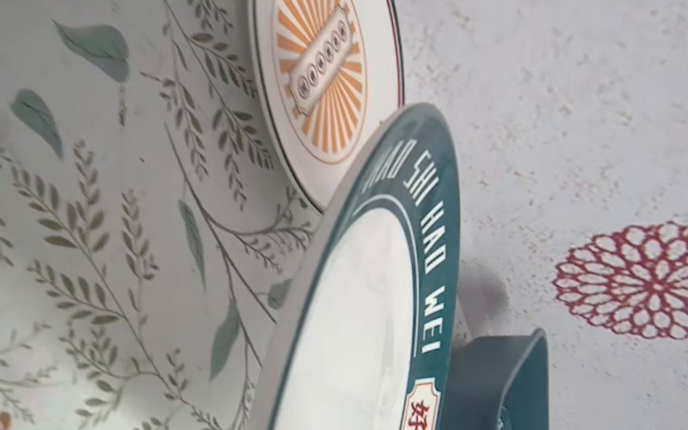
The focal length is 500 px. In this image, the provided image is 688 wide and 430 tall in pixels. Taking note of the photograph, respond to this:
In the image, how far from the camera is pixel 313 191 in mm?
293

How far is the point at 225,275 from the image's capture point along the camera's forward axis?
0.235m

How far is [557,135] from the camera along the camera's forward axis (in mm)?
478

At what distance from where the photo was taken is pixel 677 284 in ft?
1.843

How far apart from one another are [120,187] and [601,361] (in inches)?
25.79

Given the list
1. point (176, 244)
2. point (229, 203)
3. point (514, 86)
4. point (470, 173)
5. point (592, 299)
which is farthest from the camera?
point (592, 299)

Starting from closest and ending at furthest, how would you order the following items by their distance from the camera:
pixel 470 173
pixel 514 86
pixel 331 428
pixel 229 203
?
pixel 331 428 → pixel 229 203 → pixel 514 86 → pixel 470 173

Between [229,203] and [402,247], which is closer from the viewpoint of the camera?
[402,247]

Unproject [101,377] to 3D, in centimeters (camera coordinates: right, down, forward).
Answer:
(-9.1, 5.6, 16.6)

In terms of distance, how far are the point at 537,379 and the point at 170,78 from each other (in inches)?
20.52

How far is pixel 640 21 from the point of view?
407 millimetres

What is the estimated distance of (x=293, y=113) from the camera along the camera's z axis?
29.0 cm

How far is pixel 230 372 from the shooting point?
232 mm

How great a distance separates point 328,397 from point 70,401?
92mm

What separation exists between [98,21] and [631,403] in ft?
2.511

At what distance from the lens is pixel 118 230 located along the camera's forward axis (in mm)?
180

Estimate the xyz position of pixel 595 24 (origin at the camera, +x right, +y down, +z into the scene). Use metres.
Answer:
(0.162, -0.116, 0.413)

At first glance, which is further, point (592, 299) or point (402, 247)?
point (592, 299)

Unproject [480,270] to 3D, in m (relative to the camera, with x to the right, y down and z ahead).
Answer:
(0.148, 0.065, 0.620)

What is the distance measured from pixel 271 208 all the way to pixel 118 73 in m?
0.108

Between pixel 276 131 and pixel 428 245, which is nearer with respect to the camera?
pixel 428 245

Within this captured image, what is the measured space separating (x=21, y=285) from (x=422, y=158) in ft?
0.444

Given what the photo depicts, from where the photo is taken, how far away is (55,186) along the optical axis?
0.520ft
